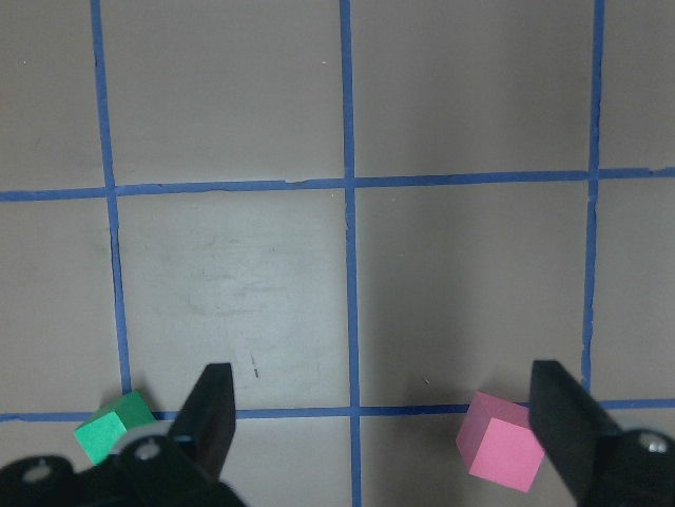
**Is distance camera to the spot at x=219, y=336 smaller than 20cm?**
no

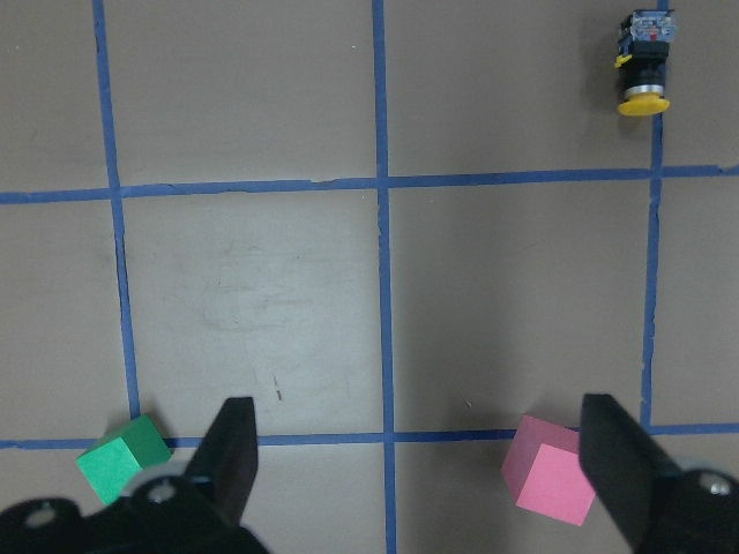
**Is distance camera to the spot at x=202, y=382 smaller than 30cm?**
no

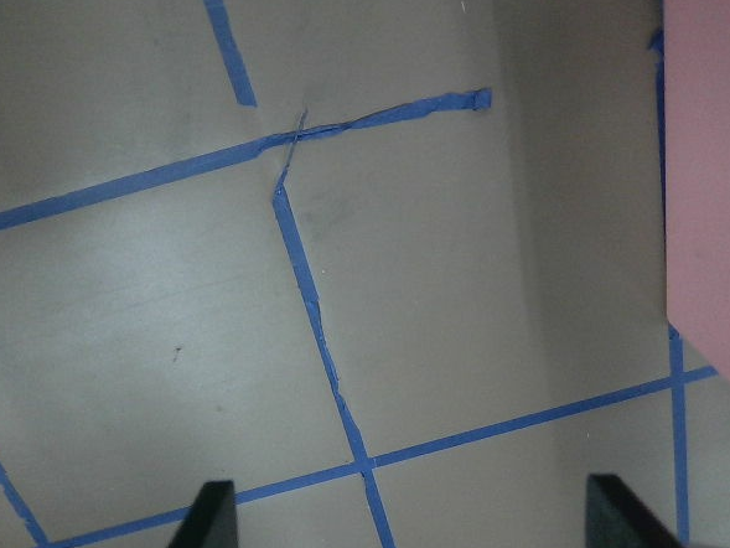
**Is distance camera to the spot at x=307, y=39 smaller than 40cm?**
yes

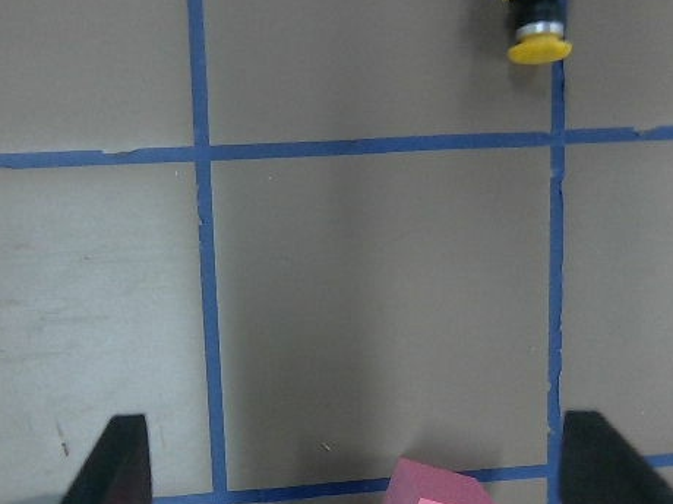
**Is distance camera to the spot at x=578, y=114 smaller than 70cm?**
yes

